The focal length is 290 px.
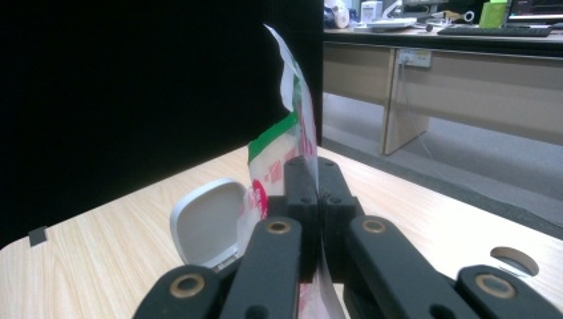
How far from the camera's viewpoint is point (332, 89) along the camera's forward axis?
200.8 cm

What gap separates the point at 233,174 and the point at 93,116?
480 mm

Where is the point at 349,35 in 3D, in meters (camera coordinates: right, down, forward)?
(0.394, -0.708, 1.644)

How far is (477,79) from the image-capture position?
1404 millimetres

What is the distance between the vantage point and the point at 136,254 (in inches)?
16.51

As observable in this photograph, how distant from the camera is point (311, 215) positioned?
0.079 meters

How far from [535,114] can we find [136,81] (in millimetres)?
1651

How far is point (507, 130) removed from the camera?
140.6 centimetres

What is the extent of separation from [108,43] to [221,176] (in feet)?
1.660

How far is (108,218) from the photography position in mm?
493

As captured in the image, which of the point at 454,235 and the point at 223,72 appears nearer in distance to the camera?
the point at 454,235

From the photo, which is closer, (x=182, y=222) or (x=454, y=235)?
(x=182, y=222)

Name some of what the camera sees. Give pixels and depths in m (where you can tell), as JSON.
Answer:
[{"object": "thin film", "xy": [292, 133]}, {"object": "grey lid", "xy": [205, 222], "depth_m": 0.246}]

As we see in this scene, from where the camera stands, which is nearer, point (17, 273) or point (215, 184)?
point (215, 184)

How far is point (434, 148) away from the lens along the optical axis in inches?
78.45

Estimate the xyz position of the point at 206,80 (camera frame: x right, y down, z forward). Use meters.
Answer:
(-0.256, -0.272, 0.995)

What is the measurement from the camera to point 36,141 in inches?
28.26

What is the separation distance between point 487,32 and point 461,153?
0.838 m
